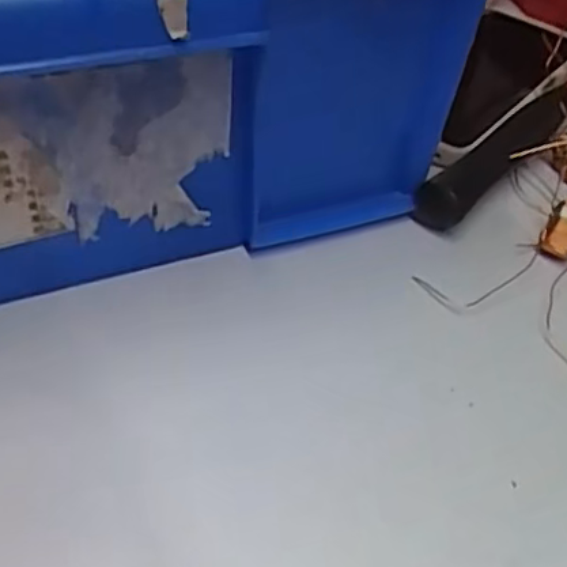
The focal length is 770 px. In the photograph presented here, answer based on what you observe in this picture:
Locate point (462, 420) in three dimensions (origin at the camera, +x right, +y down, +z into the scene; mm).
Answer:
(64, 49, 274)

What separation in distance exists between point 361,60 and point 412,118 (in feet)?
0.161

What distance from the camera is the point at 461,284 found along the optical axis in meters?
0.321

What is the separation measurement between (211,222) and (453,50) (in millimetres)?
118

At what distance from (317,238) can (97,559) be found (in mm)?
159

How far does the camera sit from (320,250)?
0.332m

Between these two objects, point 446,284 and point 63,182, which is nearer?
point 63,182

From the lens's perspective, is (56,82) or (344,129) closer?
(56,82)

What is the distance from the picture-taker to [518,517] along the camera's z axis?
24.9 centimetres

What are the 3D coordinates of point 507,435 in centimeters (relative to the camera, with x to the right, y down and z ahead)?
(8.0, 5.4, 27.1)

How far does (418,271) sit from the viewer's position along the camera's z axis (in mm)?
326

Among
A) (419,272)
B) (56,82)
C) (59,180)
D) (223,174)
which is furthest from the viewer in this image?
(419,272)

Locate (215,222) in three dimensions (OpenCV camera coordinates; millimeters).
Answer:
(-28, -25, 313)

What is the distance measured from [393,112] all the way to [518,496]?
15.5 cm

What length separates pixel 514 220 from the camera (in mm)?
357

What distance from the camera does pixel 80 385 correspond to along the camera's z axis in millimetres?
274

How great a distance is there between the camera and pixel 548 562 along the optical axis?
0.241 meters

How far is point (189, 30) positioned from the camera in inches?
8.67

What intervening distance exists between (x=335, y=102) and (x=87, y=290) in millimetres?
123

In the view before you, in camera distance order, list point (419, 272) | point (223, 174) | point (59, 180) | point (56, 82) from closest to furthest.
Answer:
point (56, 82), point (59, 180), point (223, 174), point (419, 272)

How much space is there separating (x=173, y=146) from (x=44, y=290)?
0.079 metres

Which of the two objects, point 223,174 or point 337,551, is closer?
point 337,551

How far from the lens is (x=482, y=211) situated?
361mm
